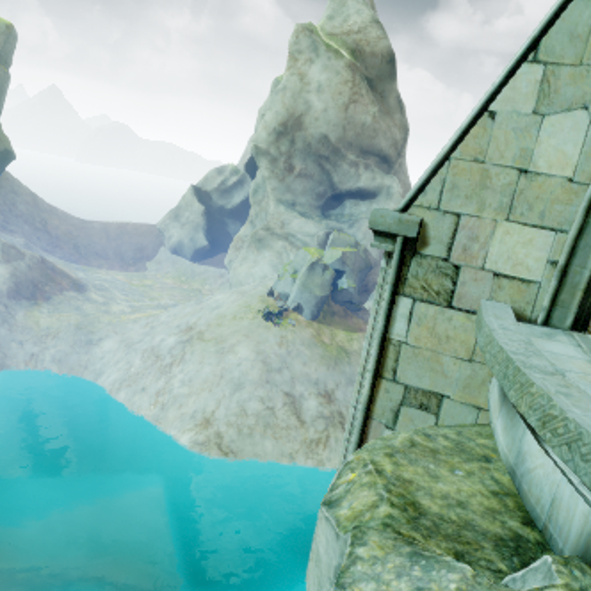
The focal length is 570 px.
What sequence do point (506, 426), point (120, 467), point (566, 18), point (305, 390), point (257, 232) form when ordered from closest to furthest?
point (506, 426)
point (566, 18)
point (120, 467)
point (305, 390)
point (257, 232)

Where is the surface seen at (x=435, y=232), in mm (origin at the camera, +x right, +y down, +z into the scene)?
(1229, -527, 5086)

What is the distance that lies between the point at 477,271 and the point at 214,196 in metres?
64.8

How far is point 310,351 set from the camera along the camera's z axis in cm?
3765

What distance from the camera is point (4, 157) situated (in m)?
61.5

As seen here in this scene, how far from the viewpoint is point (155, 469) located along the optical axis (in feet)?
102

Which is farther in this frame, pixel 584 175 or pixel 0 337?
pixel 0 337

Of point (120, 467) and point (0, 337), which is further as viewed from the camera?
point (0, 337)

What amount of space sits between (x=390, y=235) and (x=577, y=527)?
315cm

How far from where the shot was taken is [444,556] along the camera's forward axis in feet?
8.51

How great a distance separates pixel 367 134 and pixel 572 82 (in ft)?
152

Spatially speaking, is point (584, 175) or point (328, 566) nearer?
point (328, 566)

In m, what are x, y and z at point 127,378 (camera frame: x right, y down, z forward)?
(-11.20, 5.67, 37.77)

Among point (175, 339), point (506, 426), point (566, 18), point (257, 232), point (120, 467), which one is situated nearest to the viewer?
point (506, 426)

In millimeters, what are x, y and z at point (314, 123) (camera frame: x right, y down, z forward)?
(1596, -13784, 48978)

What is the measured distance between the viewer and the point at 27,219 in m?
61.9

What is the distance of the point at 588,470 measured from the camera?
211 cm

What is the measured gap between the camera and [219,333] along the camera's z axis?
3833 cm

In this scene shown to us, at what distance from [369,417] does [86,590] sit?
2524 cm

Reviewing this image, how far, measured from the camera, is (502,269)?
488 centimetres

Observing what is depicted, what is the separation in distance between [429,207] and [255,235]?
41.7 meters

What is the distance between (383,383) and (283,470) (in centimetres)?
2801

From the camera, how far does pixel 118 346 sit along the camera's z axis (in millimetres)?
40858
